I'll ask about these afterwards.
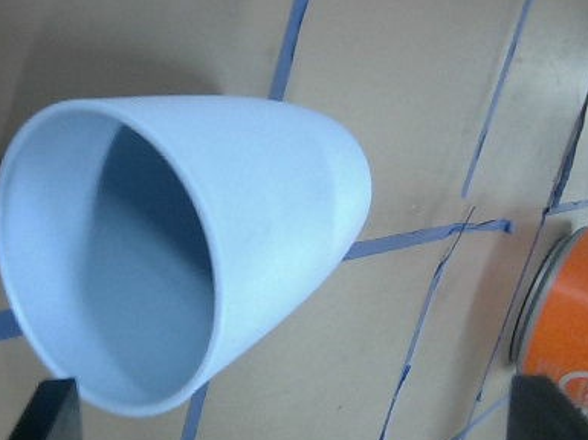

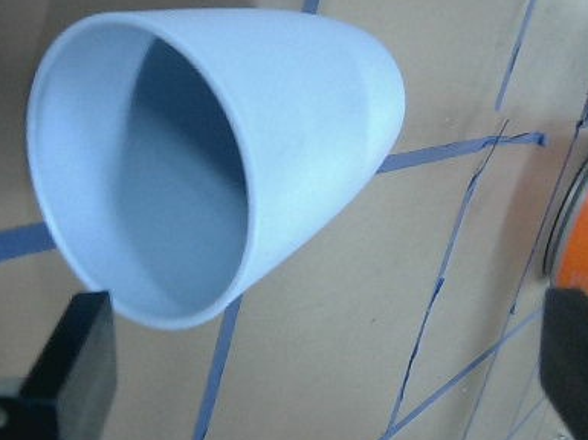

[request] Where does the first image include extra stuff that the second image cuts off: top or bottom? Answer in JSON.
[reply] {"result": "top"}
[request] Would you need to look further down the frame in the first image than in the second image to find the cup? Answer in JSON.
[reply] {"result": "yes"}
